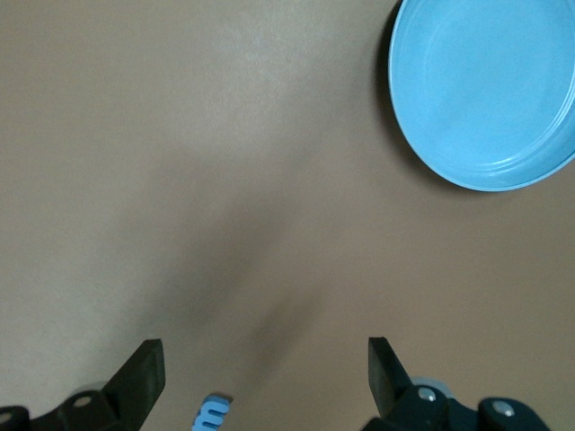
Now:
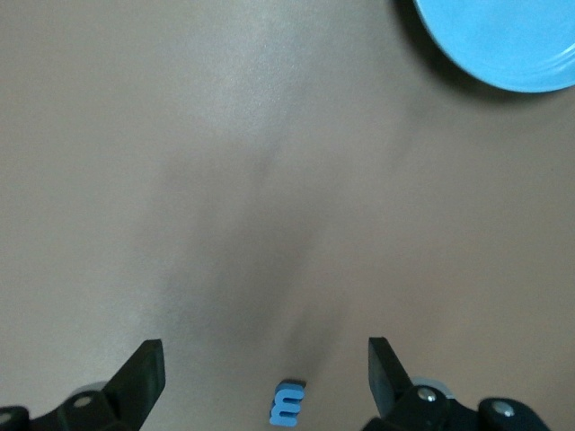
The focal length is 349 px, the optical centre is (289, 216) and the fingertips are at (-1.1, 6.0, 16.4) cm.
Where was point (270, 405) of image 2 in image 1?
[195, 414]
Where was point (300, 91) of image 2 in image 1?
[280, 142]
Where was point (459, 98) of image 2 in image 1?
[414, 177]
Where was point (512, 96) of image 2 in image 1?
[456, 186]
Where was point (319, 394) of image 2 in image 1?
[247, 409]
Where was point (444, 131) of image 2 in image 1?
[397, 202]
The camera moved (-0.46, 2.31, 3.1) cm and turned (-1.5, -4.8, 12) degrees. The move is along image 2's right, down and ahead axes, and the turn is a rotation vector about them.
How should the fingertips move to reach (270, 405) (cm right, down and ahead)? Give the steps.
In image 1: (195, 414)
Lens distortion: small
With the camera's turn undone = (195, 414) rotated by (1.5, 4.8, -12) degrees = (267, 411)
Disparity in y = 411 - 405 = 6 px, too small to triangulate
Estimated depth ≈ 30.1 cm
Right of the camera ≈ -1.7 cm
Down from the camera ≈ 16.5 cm
From the fingertips = (right, down, depth) - fingertips = (-1.7, 16.5, 30.1) - (-1.1, 6.0, 16.4) = (-0.6, 10.5, 13.7) cm
Would the fingertips close on that exact spot? no
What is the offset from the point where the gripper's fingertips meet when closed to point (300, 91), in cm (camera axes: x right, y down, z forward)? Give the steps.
In image 1: (280, 142)
Lens distortion: small
With the camera's turn undone = (280, 142) rotated by (1.5, 4.8, -12) degrees = (293, 133)
Disparity in y = 133 - 91 = 42 px
Pixels from centre = 133 - 216 = -83 px
Depth = (focal length × move down - pixels from centre × move ahead) / disparity = (349 × 2.31 - (-83) × 3.1) / 42 = (806.19 - (-257.3)) / 42 = 1063.49 / 42 = 25.3 cm
Right of the camera = (x - centre x) × depth / focal length = (300 - 289) × 25.3 / 349 = 0.8 cm
Down from the camera = (y - centre y) × depth / focal length = (91 - 216) × 25.3 / 349 = -9.1 cm
From the fingertips = (right, down, depth) - fingertips = (0.8, -9.1, 25.3) - (-1.1, 6.0, 16.4) = (1.9, -15.1, 8.9) cm
Would the fingertips close on that exact spot? no
